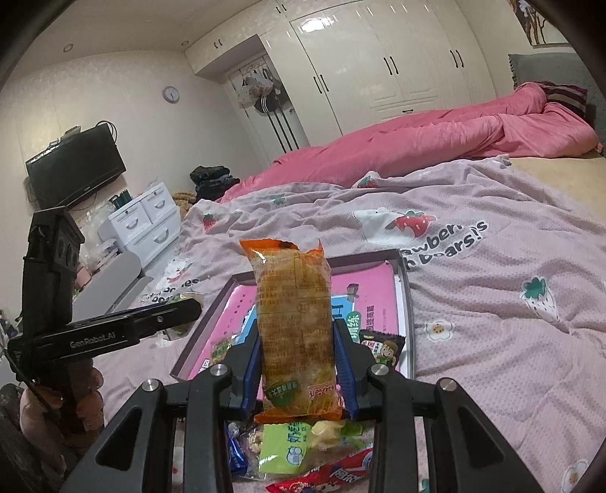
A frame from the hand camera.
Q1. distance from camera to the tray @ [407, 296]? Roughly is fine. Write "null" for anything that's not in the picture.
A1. 25 centimeters

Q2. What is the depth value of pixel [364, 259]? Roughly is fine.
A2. 34 centimeters

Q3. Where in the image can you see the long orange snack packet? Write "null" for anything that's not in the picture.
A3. [294, 315]

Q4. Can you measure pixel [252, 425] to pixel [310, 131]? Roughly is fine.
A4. 275 centimeters

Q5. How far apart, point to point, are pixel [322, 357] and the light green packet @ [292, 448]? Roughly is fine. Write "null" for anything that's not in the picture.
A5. 12 centimeters

